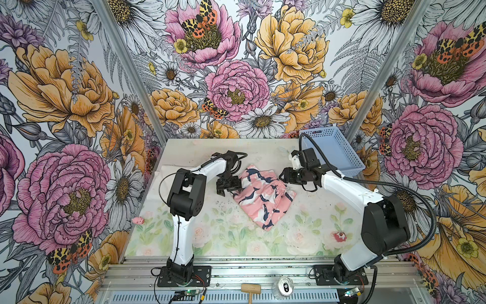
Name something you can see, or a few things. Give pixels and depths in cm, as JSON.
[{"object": "aluminium front rail", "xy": [229, 274], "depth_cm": 76.8}]
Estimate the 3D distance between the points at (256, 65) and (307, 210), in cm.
73.9
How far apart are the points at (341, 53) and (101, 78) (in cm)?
101.4
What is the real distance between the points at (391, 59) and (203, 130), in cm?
103.1
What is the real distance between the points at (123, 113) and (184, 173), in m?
0.531
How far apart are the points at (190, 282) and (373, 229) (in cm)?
66.2
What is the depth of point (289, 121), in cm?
117.1
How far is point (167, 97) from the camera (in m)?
1.038
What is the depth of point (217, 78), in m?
0.963
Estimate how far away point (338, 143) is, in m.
1.197
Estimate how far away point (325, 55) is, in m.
0.883
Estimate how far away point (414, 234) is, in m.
0.785
